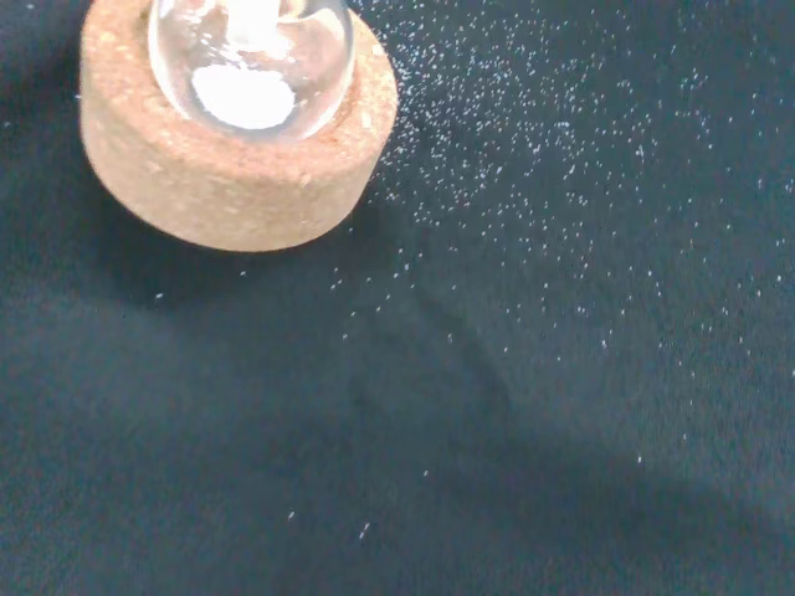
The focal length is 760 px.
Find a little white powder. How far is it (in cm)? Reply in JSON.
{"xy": [252, 99], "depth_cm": 18.0}
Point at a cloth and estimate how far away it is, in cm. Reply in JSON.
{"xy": [514, 384], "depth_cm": 20.2}
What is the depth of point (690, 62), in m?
0.319
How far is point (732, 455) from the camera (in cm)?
21.5
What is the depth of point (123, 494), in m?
0.154
